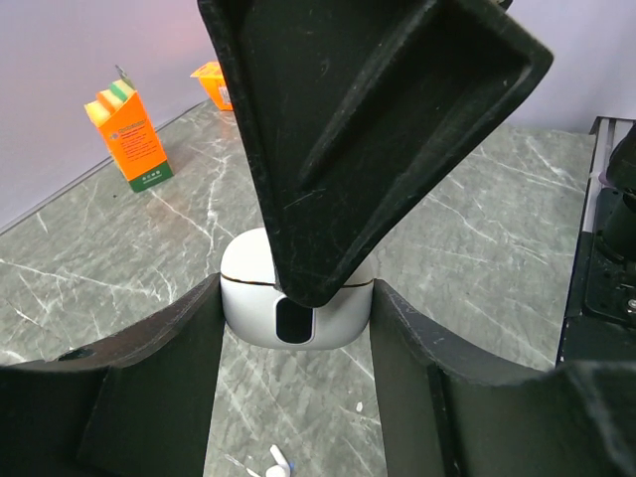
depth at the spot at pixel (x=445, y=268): 42 centimeters
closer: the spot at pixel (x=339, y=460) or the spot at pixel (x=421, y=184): the spot at pixel (x=421, y=184)
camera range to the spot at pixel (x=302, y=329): 13 centimeters
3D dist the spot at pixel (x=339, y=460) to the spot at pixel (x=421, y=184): 28 centimeters
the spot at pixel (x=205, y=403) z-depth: 11 centimeters
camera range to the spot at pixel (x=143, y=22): 68 centimeters
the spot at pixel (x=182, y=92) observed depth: 79 centimeters
